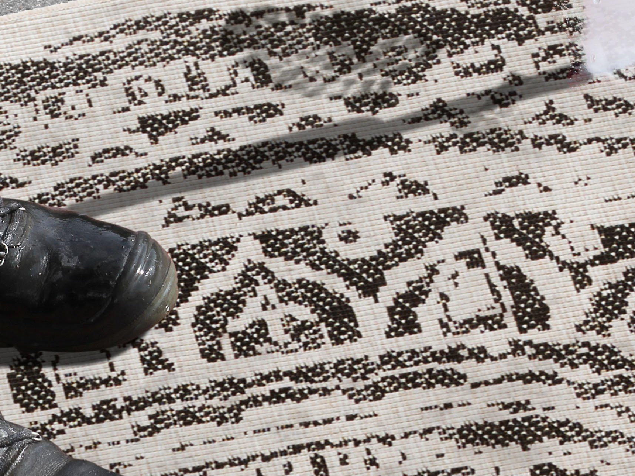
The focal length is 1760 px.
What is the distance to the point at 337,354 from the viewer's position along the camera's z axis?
2.24m

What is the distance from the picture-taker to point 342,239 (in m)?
2.37

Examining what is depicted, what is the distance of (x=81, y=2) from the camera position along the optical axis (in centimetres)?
274

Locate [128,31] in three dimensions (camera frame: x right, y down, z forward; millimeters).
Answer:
(-285, -314, 2685)

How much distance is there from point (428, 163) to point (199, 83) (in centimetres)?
38

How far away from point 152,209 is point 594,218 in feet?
1.98

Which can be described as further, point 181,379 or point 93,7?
point 93,7

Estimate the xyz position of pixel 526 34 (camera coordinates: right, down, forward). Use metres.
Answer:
(0.31, -0.31, 2.61)

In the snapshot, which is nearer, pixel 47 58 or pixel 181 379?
pixel 181 379

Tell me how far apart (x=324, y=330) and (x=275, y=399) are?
4.9 inches

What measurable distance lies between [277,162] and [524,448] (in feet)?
1.95

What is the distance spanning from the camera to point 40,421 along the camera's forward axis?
220cm

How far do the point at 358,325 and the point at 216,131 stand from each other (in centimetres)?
41

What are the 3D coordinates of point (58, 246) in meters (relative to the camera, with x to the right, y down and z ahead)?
(-0.32, 0.01, 2.23)

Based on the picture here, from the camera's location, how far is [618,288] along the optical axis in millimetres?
2266

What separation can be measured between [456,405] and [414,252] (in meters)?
0.26

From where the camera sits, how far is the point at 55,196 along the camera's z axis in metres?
2.45

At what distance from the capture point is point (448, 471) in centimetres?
210

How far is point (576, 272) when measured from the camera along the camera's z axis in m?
2.29

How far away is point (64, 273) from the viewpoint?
2.21m

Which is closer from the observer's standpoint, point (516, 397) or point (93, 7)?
point (516, 397)
